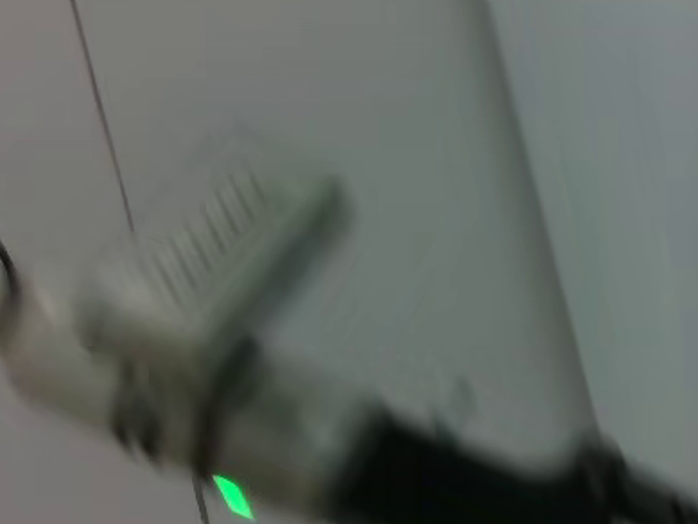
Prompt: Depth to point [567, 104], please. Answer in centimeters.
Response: Close to 92.2 centimeters.

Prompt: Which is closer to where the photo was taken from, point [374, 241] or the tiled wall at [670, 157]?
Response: Looks like the tiled wall at [670, 157].

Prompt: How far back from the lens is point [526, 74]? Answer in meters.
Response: 0.978 meters, roughly.

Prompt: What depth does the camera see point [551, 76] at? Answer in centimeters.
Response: The depth is 94.0 centimeters.

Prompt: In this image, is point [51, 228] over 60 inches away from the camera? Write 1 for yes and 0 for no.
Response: 0

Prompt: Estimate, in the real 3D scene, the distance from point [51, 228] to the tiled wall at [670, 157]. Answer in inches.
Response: The distance is about 19.7 inches.

